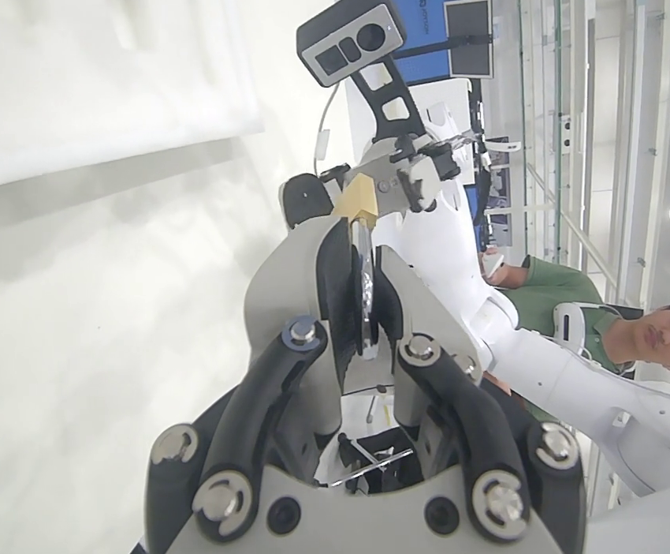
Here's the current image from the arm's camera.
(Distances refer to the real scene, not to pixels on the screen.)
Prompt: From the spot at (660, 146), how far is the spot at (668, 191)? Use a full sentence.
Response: Going straight from the spot at (660, 146) to the spot at (668, 191) covers 51.8 centimeters.

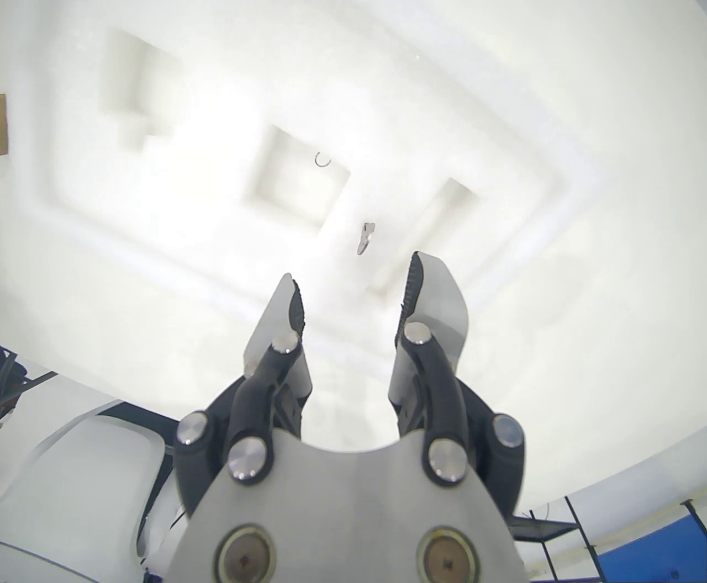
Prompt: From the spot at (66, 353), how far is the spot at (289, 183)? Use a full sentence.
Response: Going straight from the spot at (66, 353) to the spot at (289, 183) covers 38.1 centimeters.

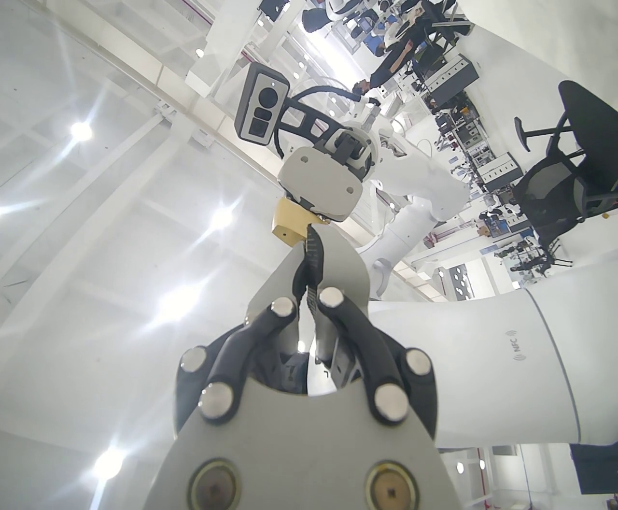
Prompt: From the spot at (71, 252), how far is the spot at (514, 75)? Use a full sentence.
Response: Going straight from the spot at (71, 252) to the spot at (514, 75) covers 590.5 centimeters.

